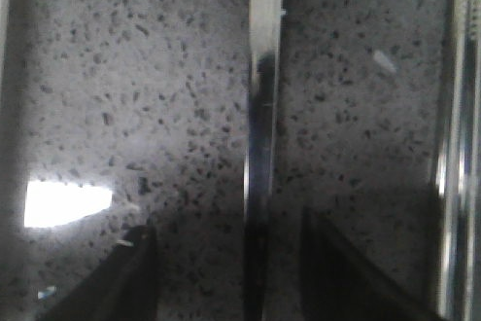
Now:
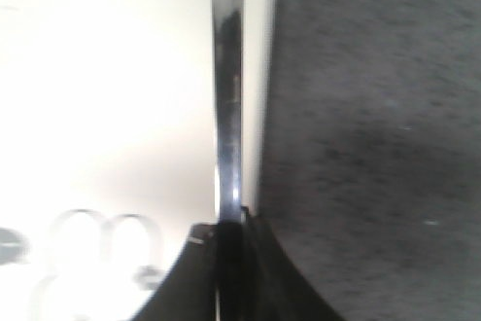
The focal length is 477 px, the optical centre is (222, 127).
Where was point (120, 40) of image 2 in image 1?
out of view
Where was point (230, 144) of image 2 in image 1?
moved
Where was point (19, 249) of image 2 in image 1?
out of view
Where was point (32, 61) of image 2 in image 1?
out of view
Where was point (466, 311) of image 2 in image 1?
out of view
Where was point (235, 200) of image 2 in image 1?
moved
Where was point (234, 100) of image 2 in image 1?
moved
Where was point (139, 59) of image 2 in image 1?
out of view
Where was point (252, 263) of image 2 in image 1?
on the gripper
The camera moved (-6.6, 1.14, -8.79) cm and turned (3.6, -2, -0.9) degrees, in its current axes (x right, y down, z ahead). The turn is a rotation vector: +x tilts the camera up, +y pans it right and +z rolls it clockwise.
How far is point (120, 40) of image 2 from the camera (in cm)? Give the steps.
Match in image 1: out of view, so can't triangulate
Depth by eye ≈ 21.2 cm
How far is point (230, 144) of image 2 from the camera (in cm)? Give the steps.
Match in image 1: it moved, so can't triangulate
Depth by eye ≈ 11.9 cm
